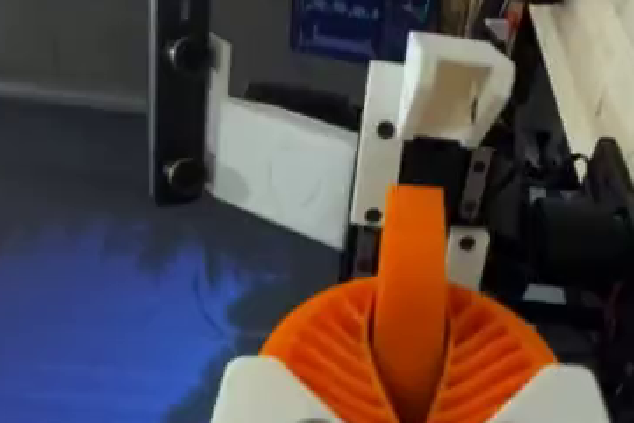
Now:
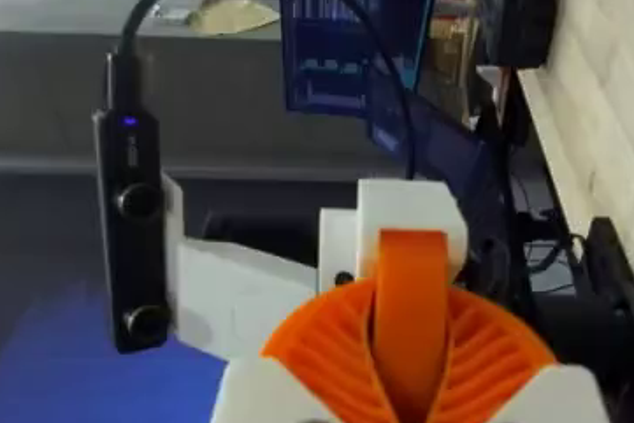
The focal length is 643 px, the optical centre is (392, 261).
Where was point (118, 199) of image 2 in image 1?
[169, 51]
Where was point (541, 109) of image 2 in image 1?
[553, 46]
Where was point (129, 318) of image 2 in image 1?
[169, 170]
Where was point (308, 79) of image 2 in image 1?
[314, 21]
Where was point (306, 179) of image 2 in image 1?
hidden
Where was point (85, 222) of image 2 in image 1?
[74, 152]
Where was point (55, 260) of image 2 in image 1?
[41, 188]
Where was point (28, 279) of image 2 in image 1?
[14, 205]
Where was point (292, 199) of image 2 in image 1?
hidden
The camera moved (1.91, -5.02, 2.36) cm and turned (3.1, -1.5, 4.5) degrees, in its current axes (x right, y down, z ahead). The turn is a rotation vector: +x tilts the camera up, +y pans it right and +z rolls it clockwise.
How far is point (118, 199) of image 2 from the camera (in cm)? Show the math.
Same point in image 1: (169, 51)
Lens distortion: small
Without the rotation = (169, 51) rotated by (-3.1, 1.5, -4.5) degrees = (177, 107)
Disparity in y = 107 - 199 = -92 px
Pixels from centre = 107 - 261 = -154 px
Depth = (focal length × move down - pixels from centre × move ahead) / disparity = (643 × (-5.02) - (-154) × 2.36) / (-92) = (-3227.86 - (-363.44)) / (-92) = -2864.42 / (-92) = 31.1 cm
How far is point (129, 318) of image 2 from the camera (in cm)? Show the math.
Same point in image 1: (169, 170)
Lens distortion: small
Without the rotation = (169, 170) rotated by (-3.1, 1.5, -4.5) degrees = (184, 223)
Disparity in y = 223 - 318 = -95 px
Pixels from centre = 223 - 261 = -38 px
Depth = (focal length × move down - pixels from centre × move ahead) / disparity = (643 × (-5.02) - (-38) × 2.36) / (-95) = (-3227.86 - (-89.68)) / (-95) = -3138.18 / (-95) = 33.0 cm
